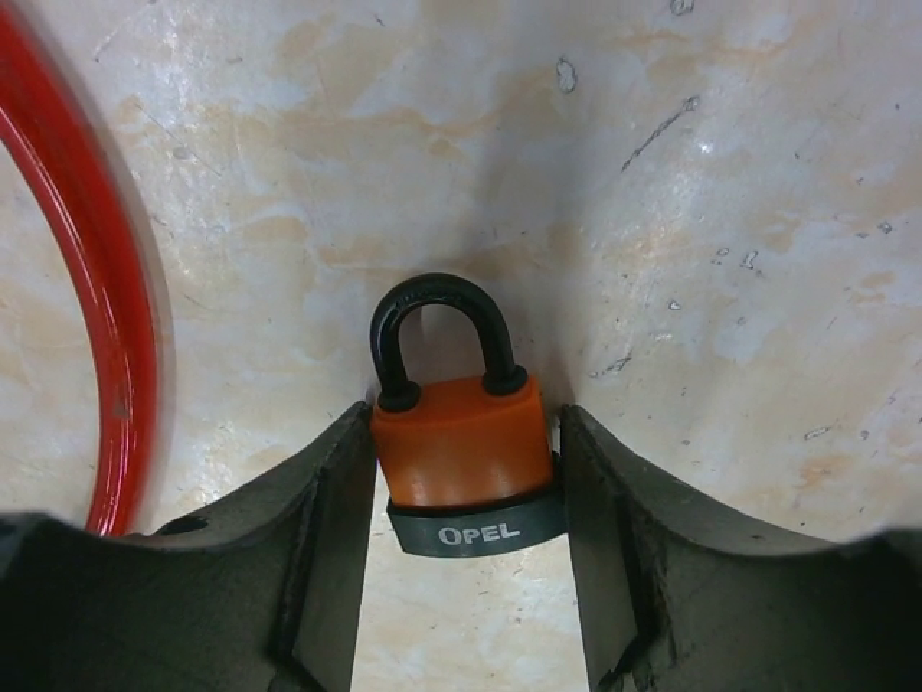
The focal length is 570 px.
**dist the orange padlock at pixel (461, 440) to the marbled table at pixel (721, 216)? [centimetres]**
around 7.5 cm

**Ignore everything else; how wide is the orange padlock at pixel (461, 440)? [centimetres]**
around 4.0 cm

**From where this photo was taken, how far away is the marbled table at pixel (721, 216)? [centimetres]**
around 12.1 cm

**please estimate depth for the orange padlock at pixel (461, 440)
[centimetres]**
around 12.9 cm

